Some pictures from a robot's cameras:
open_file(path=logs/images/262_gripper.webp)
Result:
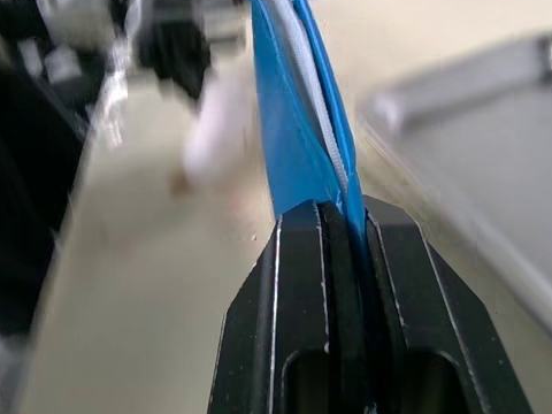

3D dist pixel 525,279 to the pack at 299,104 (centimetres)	15.5
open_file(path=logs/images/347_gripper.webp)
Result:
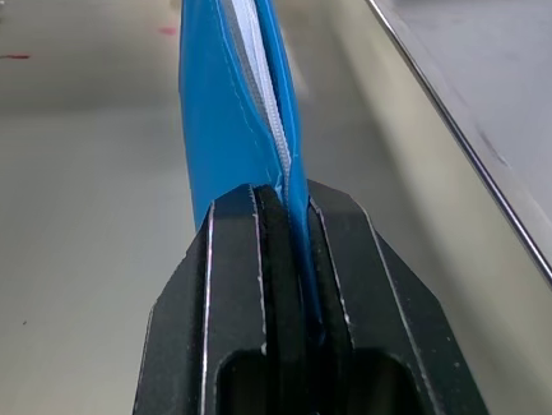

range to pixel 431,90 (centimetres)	22.7
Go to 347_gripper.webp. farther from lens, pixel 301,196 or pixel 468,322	pixel 468,322
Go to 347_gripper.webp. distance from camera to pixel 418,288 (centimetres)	6.9
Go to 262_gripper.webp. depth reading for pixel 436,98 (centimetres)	33.7
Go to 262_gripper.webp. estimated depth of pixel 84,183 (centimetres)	38.9
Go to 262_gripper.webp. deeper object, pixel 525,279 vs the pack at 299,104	pixel 525,279
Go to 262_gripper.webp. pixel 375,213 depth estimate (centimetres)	7.7
